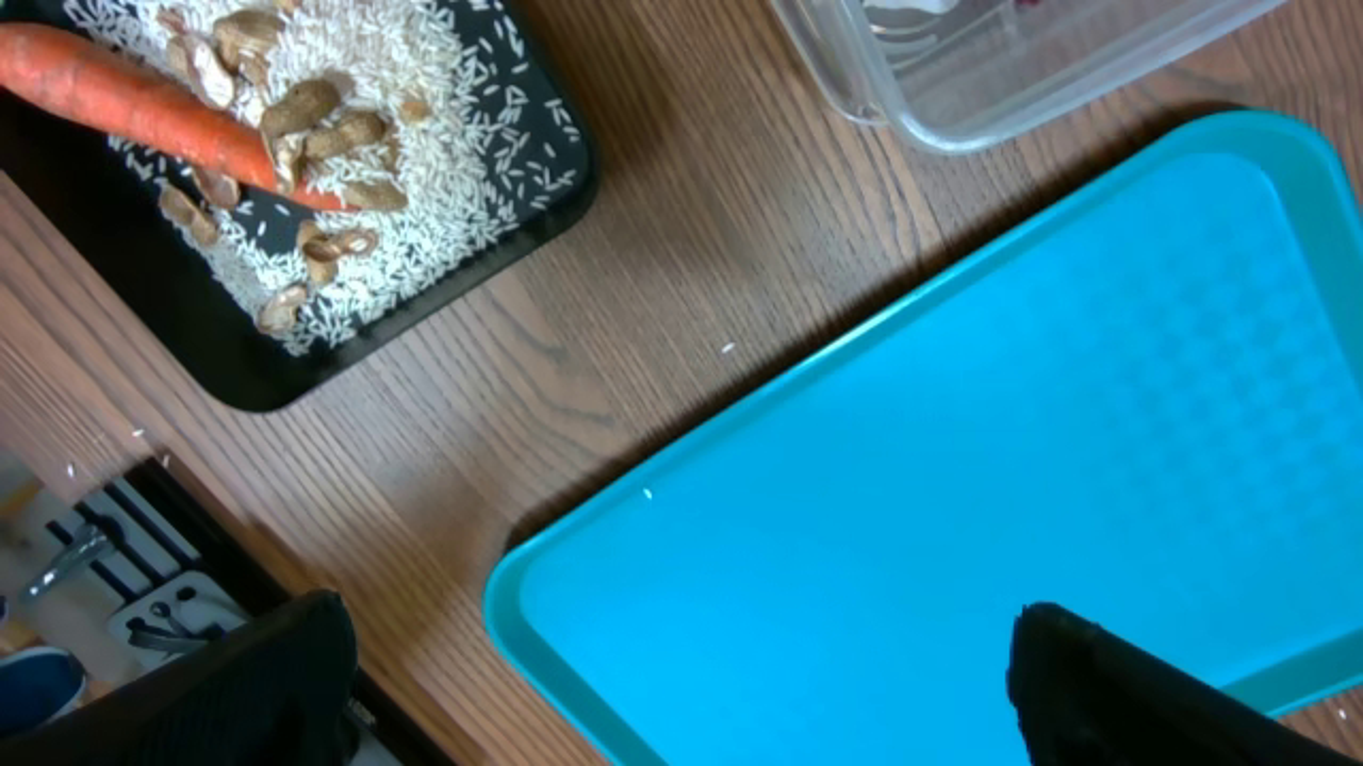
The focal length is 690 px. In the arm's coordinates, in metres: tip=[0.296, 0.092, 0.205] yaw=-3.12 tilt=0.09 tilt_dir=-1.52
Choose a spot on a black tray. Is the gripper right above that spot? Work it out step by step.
Black tray: pixel (58, 160)
Spot straight below the gripper: (685, 286)
Offset right in the picture ≈ -0.251 m
Offset up in the picture ≈ 0.049 m
Picture right, in the arm's axes = (cos(yaw), sin(yaw)) = (cos(-3.12), sin(-3.12)) = (-1.000, -0.022)
Picture up, in the arm's axes = (-sin(yaw), cos(yaw)) = (0.022, -1.000)
Move = offset right × picture right + offset up × picture up = -0.251 × (-1.000, -0.022) + 0.049 × (0.022, -1.000) = (0.252, -0.043) m
Goal = tip + move = (0.296, 0.092) + (0.252, -0.043) = (0.548, 0.049) m
Length of the move = √(0.252² + (-0.043)²) = 0.256 m
Lined up (within 0.02 m)? 0.256 ≥ 0.02, so no
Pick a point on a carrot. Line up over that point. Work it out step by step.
Carrot: pixel (73, 77)
Spot straight below the gripper: (685, 286)
Offset right in the picture ≈ -0.220 m
Offset up in the picture ≈ 0.079 m
Picture right, in the arm's axes = (cos(yaw), sin(yaw)) = (cos(-3.12), sin(-3.12)) = (-1.000, -0.022)
Picture up, in the arm's axes = (-sin(yaw), cos(yaw)) = (0.022, -1.000)
Move = offset right × picture right + offset up × picture up = -0.220 × (-1.000, -0.022) + 0.079 × (0.022, -1.000) = (0.222, -0.074) m
Goal = tip + move = (0.296, 0.092) + (0.222, -0.074) = (0.518, 0.018) m
Length of the move = √(0.222² + (-0.074)²) = 0.234 m
Lined up before moving (within 0.02 m)? 0.234 ≥ 0.02, so no
